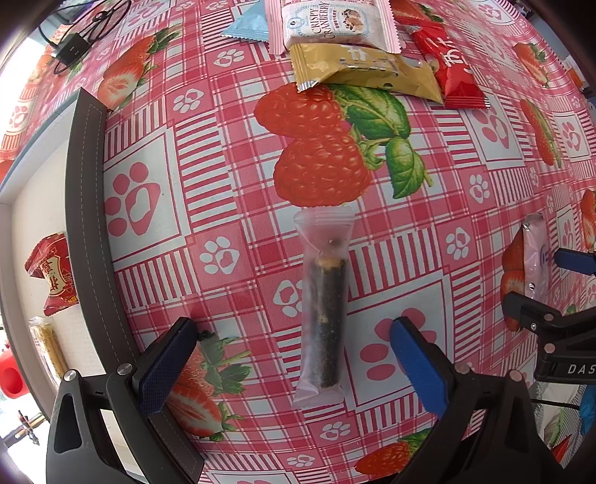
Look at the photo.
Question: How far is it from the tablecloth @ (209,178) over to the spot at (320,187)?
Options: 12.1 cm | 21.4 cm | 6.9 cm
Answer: 6.9 cm

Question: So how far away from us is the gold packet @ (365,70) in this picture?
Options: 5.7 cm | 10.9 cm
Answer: 10.9 cm

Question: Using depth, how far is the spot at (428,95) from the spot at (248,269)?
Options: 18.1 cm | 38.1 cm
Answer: 18.1 cm

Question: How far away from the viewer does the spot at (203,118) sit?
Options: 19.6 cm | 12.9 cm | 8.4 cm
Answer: 12.9 cm

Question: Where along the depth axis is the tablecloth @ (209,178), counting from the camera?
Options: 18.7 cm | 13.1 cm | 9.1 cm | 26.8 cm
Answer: 13.1 cm

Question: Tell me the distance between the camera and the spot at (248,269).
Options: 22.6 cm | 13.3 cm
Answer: 13.3 cm

